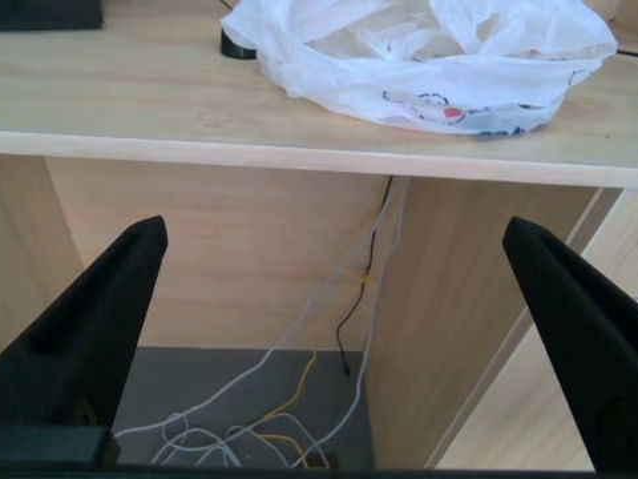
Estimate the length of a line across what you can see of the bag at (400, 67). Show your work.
True size ≈ 29.0 cm
Edge pixels: (261, 67), (598, 67)
Size in pixels = 598 - 261 = 337 px
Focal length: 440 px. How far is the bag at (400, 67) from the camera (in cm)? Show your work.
Distance from the camera = focal length × true size / size in pixels = 440 × 29.0 / 337 = 37.9 cm
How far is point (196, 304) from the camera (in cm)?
114.6
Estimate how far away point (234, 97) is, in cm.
38.7
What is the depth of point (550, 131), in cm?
38.5
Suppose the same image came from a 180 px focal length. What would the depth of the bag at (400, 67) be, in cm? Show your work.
Distance from the camera = focal length × true size / size in pixels = 180 × 29.0 / 337 = 15.5 cm
